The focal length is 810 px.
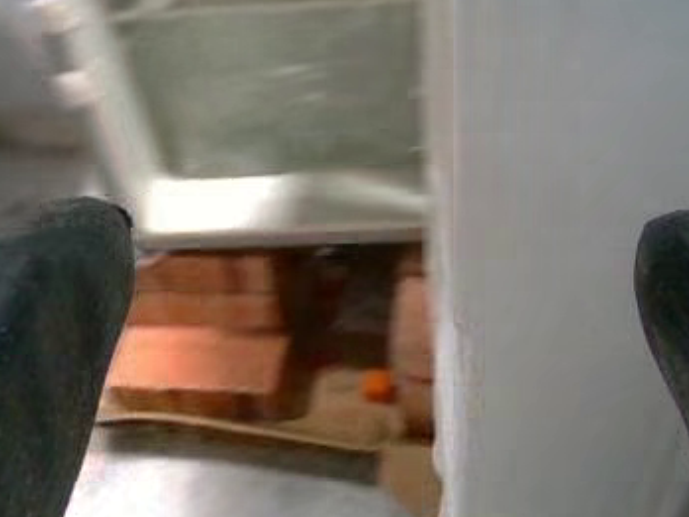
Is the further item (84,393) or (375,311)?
(375,311)

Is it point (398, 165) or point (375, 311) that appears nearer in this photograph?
point (398, 165)

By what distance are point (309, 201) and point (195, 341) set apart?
226 mm

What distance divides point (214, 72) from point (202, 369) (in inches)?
13.15

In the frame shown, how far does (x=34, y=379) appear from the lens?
0.070 metres

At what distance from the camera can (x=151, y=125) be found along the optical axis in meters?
0.836

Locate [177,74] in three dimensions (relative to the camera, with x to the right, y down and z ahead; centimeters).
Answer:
(-16.7, -18.4, 79.8)

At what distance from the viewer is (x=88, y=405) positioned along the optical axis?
0.088 meters

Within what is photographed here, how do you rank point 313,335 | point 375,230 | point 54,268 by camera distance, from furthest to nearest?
point 313,335 → point 375,230 → point 54,268

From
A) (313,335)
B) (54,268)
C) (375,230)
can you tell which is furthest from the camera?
(313,335)

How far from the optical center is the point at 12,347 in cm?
6.6

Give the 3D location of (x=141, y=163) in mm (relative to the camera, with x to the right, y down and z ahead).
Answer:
(-210, -99, 832)

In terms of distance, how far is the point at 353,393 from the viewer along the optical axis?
941 mm

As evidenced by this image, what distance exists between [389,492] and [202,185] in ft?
1.224

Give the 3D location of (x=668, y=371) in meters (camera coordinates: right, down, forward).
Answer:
(0.038, 0.013, 0.096)

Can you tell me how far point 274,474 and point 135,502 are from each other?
0.492 feet

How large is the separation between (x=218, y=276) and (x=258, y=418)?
0.539 feet

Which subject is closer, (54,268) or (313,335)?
(54,268)

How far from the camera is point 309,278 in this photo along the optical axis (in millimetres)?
1015

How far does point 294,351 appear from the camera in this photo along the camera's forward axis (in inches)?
37.71

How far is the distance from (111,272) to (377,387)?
848 mm

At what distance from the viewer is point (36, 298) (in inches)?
2.79

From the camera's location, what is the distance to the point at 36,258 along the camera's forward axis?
0.074 m
